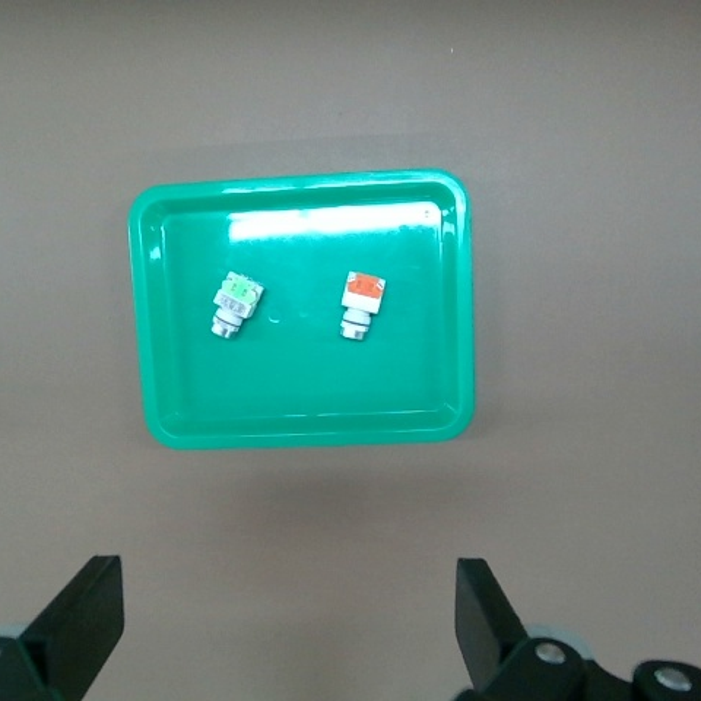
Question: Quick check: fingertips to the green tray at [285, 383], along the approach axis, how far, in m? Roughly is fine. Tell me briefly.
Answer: About 0.43 m along the axis.

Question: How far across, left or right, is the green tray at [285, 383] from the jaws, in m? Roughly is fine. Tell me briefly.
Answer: Around 0.03 m left.

